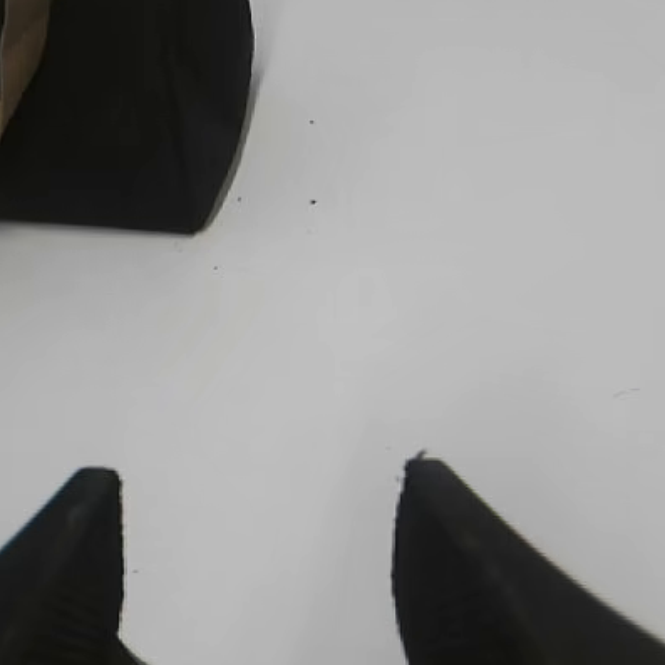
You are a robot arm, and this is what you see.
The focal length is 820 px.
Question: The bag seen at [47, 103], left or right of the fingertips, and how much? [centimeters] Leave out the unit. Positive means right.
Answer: -10.3

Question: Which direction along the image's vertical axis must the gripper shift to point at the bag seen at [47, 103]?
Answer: up

